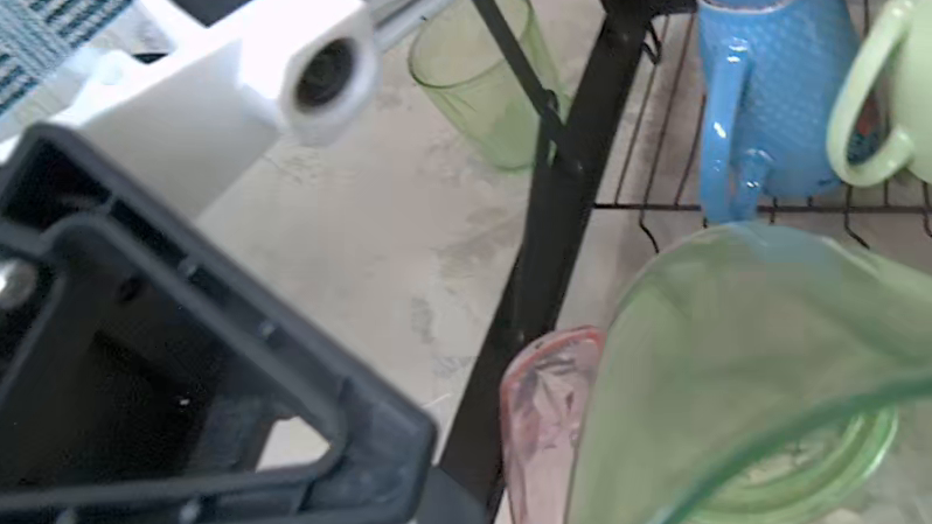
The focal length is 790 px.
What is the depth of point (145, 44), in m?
0.186
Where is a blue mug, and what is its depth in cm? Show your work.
Position in the image: (778, 40)
Opposite edges: (704, 79), (843, 77)
Apparent size = √((843 - 704)² + (79 - 77)²) = 139 px
Actual size ≈ 6.3 cm
Distance = focal length · actual size / apparent size = 790 · 6.3 / 139 = 35.8 cm
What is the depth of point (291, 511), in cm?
11.9
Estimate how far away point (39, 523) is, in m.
0.112
